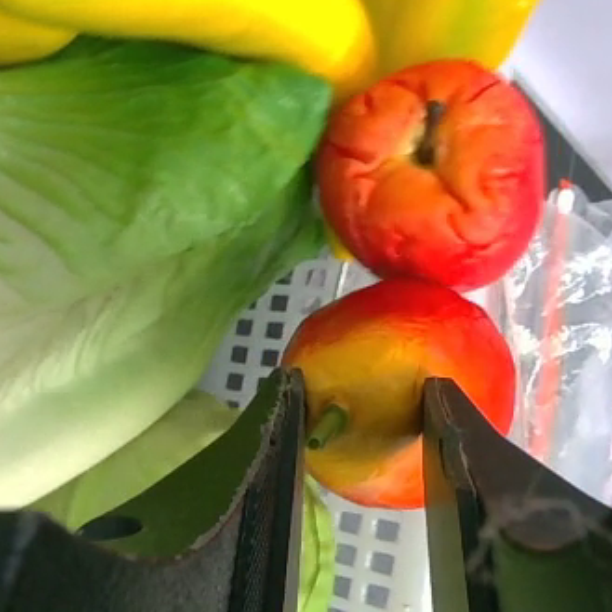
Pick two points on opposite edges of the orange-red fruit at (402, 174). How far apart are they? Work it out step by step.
True size ~ 5.7 cm
Edges: (317, 174), (544, 174)
Size in pixels = 544 - 317 = 227 px
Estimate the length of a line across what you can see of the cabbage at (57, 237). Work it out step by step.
True size ~ 9.7 cm
Edges: (57, 58), (57, 486)
Size in pixels = 486 - 58 = 428 px
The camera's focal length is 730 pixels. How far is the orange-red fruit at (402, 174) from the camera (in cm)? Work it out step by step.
Distance = focal length * true size / size in pixels = 730 * 5.7 / 227 = 18.3 cm
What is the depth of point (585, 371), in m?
0.465
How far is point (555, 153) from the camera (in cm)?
52.5
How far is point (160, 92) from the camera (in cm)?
16.6
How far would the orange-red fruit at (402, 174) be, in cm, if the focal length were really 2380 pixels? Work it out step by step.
Distance = focal length * true size / size in pixels = 2380 * 5.7 / 227 = 59.8 cm
